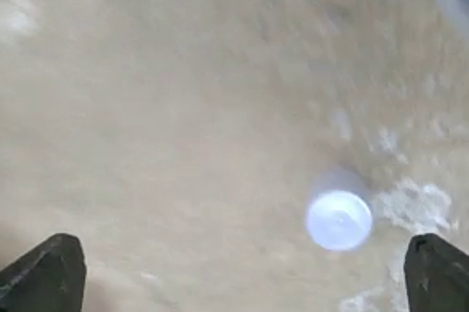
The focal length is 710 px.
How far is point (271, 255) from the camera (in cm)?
23.7
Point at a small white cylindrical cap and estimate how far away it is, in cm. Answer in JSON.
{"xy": [338, 209], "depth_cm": 20.7}
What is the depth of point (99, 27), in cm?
21.6
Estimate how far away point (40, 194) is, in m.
0.237
